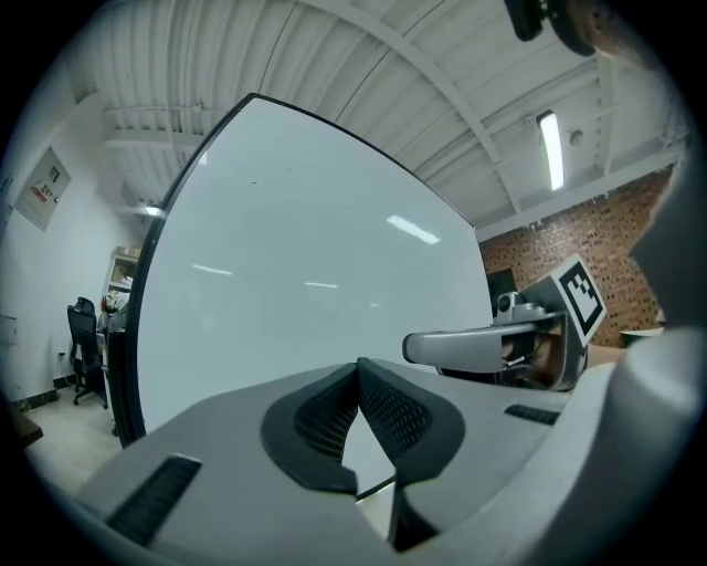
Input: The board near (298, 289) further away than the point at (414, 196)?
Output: No
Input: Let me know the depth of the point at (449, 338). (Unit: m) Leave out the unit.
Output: 0.101
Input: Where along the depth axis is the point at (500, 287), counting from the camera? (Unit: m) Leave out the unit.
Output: 1.484
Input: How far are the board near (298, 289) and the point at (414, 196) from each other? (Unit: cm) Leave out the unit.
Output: 43.0
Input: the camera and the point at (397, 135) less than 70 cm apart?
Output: No
